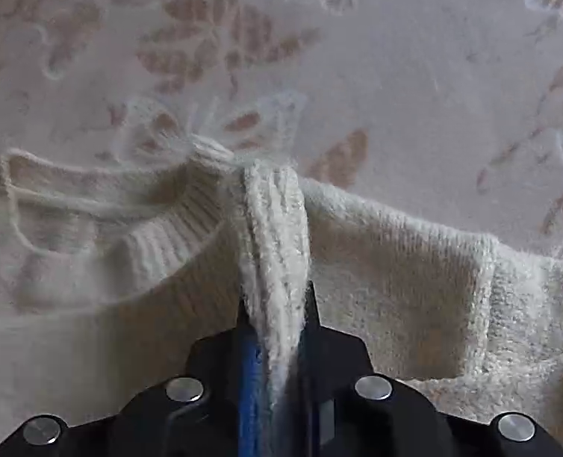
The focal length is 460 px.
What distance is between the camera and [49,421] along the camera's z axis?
70mm

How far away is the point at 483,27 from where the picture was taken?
0.205 m

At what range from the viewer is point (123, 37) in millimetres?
296

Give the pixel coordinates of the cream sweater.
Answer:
(139, 342)

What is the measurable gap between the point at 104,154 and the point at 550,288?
23.1cm

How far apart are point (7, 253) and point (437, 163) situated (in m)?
0.232

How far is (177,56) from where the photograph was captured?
26.6cm

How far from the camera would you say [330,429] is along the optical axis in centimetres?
7.6

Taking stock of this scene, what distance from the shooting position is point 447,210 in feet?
0.573

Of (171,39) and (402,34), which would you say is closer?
(402,34)

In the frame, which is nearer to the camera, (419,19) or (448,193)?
(448,193)

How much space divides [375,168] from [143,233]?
108 millimetres

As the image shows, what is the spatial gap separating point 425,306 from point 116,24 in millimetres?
298

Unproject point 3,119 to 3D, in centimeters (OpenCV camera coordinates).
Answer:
(-22.0, -8.2, 30.7)

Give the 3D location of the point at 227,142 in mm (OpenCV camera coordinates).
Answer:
(-27, -42, 223)

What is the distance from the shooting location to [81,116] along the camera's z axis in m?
0.271

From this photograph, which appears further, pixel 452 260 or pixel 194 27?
pixel 194 27

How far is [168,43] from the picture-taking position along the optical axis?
0.902ft
